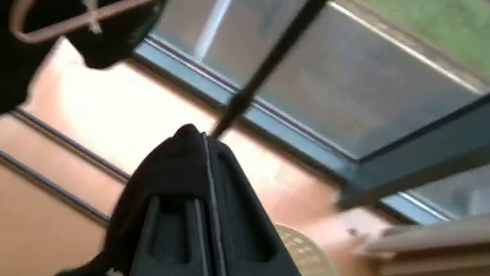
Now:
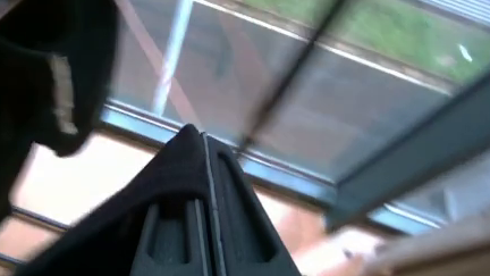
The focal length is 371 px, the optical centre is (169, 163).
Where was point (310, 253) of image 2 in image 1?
[316, 225]
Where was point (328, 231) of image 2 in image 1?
[338, 205]
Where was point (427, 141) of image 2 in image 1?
[464, 128]
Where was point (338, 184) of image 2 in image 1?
[360, 161]
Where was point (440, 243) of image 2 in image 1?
[451, 235]
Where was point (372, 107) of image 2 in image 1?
[414, 84]
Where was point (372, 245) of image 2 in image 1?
[379, 228]
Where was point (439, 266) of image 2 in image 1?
[443, 258]
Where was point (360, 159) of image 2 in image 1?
[388, 139]
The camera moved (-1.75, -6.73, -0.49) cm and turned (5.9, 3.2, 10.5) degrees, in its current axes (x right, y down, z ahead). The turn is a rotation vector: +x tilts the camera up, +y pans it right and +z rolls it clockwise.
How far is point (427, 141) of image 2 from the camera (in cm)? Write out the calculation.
In image 1: (464, 128)
Lens distortion: small
Without the rotation = (464, 128) rotated by (-5.9, -3.2, -10.5) degrees = (421, 118)
Parallax in y = 118 - 141 = -23 px
Pixels from centre = 118 - 163 = -45 px
Depth = (focal length * move down - pixels from centre * move ahead) / parallax = (371 * (-6.73) - (-45) * (-0.49)) / (-23) = (-2496.83 - 22.05) / (-23) = -2518.88 / (-23) = 109.5 cm
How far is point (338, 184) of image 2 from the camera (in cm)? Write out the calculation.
In image 1: (360, 161)
Lens distortion: small
Without the rotation = (360, 161) rotated by (-5.9, -3.2, -10.5) degrees = (335, 167)
Parallax in y = 167 - 184 = -17 px
Pixels from centre = 167 - 163 = 4 px
Depth = (focal length * move down - pixels from centre * move ahead) / parallax = (371 * (-6.73) - 4 * (-0.49)) / (-17) = (-2496.83 - (-1.96)) / (-17) = -2494.87 / (-17) = 146.8 cm
